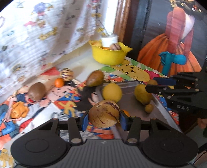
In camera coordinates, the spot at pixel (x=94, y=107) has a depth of 139 millimetres.
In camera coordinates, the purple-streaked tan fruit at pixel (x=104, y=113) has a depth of 129 millimetres.
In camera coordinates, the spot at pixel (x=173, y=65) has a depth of 629 millimetres.
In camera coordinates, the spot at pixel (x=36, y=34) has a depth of 187 millimetres.
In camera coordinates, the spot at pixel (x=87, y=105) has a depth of 268 millimetres.
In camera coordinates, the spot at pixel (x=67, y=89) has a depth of 306 millimetres.
